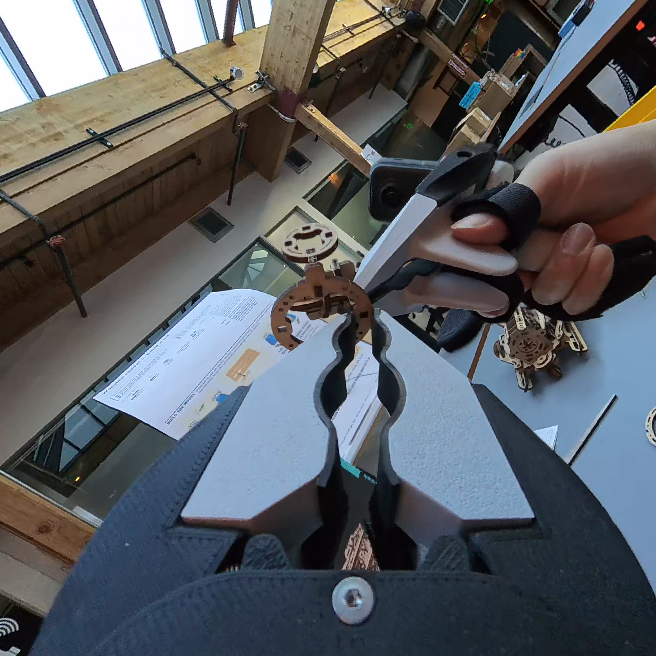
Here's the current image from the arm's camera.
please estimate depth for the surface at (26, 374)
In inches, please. Close to 144.3 inches.
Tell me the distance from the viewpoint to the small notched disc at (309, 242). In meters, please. It's 0.141 meters away.
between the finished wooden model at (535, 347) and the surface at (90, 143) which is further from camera The surface at (90, 143) is further away.
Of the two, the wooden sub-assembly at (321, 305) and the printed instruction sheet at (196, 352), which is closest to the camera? The wooden sub-assembly, it seems.
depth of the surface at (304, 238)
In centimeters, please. Its depth is about 14.4 centimeters.
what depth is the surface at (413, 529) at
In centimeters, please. 6.8 centimeters or so.
